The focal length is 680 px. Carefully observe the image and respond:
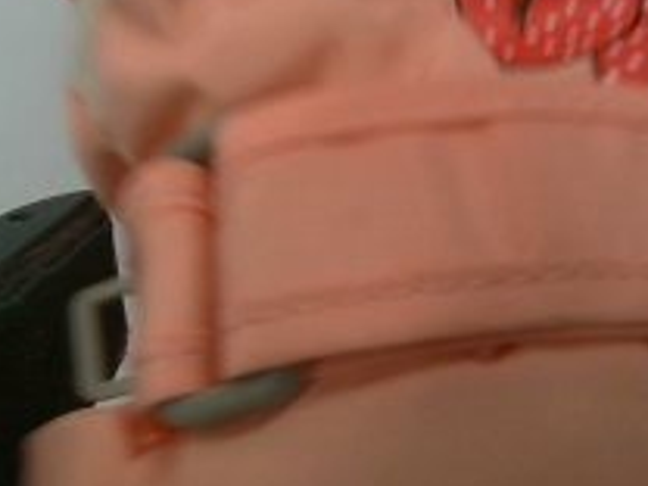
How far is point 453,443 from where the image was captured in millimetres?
48

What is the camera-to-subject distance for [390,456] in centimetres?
4.7

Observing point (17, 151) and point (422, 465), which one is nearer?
point (422, 465)

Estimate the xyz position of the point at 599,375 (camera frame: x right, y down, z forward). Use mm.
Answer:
(21, 10, 50)

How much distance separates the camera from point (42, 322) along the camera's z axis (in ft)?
0.24

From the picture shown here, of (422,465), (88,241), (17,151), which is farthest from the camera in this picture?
(17,151)

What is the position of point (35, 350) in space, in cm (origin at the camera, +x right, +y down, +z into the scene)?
(-2.8, 1.1, 7.2)

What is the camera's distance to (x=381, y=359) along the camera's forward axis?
5.1cm

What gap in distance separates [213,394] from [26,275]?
30mm

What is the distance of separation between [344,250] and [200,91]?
2.0cm

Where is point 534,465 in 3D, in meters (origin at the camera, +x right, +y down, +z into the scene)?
(0.015, 0.016, 0.047)

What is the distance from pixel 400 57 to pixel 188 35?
0.02 meters

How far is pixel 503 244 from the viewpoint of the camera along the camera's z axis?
0.05 meters

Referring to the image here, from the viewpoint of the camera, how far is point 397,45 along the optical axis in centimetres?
6.0

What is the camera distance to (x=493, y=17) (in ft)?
0.21

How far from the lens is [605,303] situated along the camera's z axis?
5.1cm

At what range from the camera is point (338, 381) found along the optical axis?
5.1cm

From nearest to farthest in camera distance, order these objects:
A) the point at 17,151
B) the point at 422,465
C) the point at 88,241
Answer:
the point at 422,465, the point at 88,241, the point at 17,151

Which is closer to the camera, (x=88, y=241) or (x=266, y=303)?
(x=266, y=303)

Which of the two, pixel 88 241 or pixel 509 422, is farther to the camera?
pixel 88 241

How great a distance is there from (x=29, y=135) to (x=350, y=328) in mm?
136

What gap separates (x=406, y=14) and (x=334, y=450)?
0.126ft
